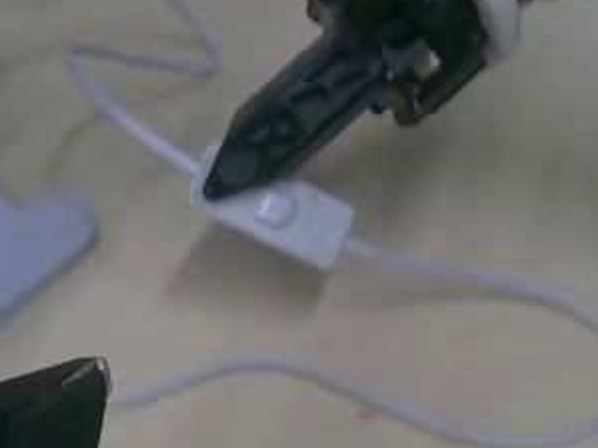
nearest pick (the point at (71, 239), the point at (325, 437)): The point at (325, 437).
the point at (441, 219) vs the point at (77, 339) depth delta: 2.3 inches.
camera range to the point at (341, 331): 11.2 inches.
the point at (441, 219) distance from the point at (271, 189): 3.7 inches.
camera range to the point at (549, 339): 11.3 inches.
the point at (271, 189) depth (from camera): 11.0 inches.
